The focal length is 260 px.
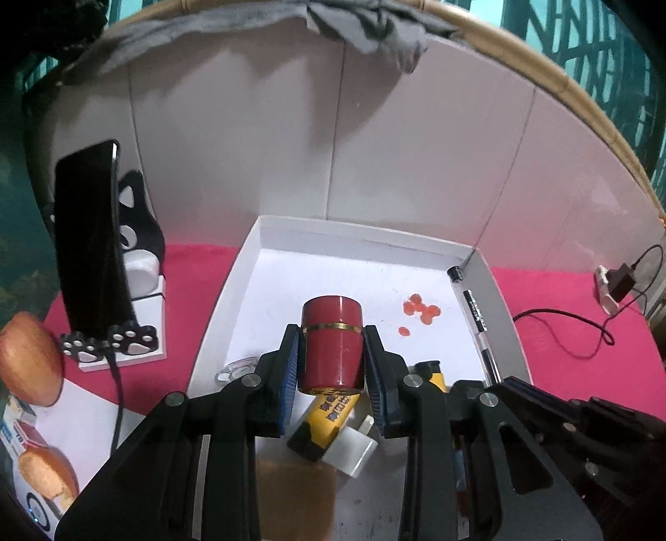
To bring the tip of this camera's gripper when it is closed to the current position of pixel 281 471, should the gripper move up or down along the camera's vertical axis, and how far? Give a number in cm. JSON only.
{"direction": "down", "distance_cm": 6.5}

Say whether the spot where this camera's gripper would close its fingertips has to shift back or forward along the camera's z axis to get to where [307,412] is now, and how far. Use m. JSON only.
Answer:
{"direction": "forward", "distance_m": 0.035}

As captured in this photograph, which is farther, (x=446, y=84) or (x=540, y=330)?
(x=540, y=330)

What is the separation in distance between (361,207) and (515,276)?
263 mm

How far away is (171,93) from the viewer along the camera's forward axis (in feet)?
0.50

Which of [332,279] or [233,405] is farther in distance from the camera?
[332,279]

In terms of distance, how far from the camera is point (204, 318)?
0.21 metres

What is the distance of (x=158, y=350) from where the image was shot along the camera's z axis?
0.560ft

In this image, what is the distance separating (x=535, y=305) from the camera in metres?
0.27

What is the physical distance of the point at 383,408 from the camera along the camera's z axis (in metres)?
0.07

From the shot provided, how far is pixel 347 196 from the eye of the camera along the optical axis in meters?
0.24

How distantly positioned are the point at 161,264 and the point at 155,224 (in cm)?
4.6

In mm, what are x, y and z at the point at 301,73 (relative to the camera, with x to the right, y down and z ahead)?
(-22, -158, 158)

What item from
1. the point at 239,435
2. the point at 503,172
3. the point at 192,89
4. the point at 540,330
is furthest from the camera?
the point at 540,330

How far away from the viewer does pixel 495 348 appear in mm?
205

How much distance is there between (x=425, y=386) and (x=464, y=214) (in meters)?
0.25

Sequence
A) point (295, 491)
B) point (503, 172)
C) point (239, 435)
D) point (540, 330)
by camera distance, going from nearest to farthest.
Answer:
point (239, 435) < point (295, 491) < point (503, 172) < point (540, 330)

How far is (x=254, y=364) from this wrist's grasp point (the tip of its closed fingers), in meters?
0.08

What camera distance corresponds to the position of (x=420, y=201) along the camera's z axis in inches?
9.77

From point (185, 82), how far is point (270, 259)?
0.20 m

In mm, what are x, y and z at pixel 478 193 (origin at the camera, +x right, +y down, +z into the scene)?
(165, -88, 240)

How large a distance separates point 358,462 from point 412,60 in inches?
10.80

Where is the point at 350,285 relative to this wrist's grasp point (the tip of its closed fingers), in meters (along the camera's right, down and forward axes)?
(0.022, -0.022, 0.128)

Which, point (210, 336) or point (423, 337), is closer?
point (210, 336)

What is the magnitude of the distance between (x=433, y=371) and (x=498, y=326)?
0.298 feet

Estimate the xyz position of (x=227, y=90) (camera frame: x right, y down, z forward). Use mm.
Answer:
(-84, -150, 161)

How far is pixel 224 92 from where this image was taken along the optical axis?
0.16 metres
